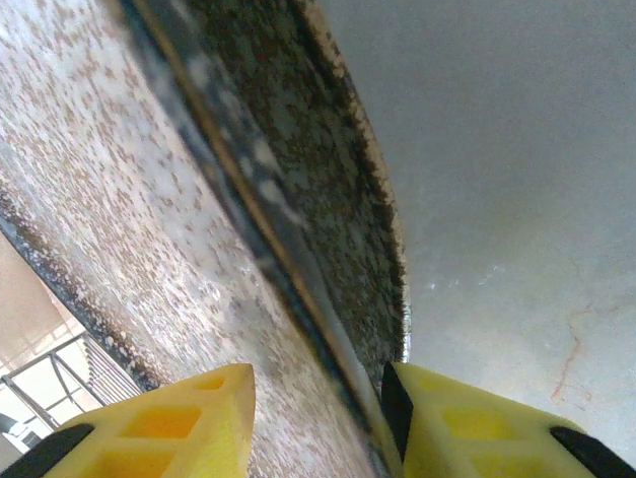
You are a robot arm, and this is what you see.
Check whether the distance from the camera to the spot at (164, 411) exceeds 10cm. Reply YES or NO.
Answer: NO
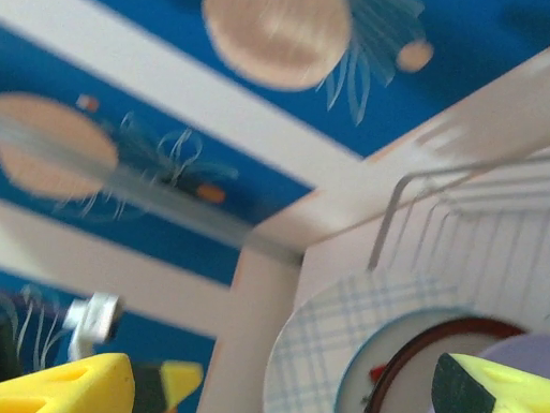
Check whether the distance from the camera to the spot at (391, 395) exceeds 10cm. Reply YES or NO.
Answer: YES
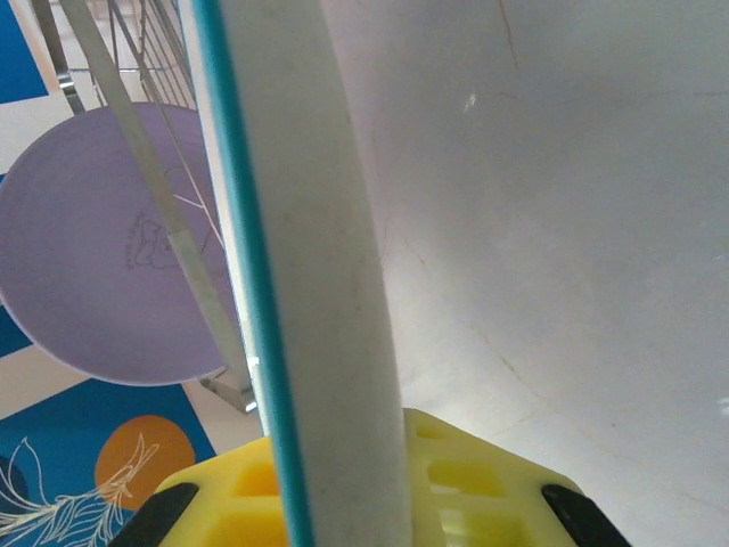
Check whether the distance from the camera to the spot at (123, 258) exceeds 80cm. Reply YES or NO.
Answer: NO
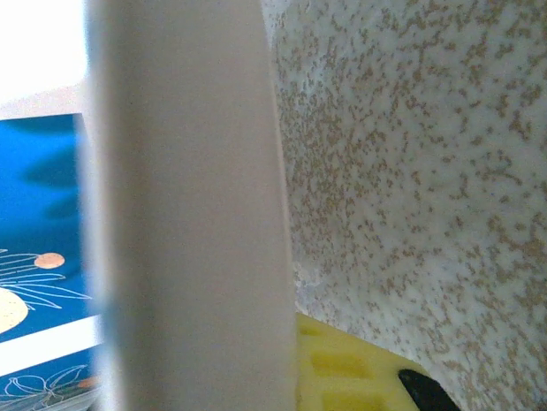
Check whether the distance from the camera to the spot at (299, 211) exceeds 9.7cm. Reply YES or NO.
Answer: YES
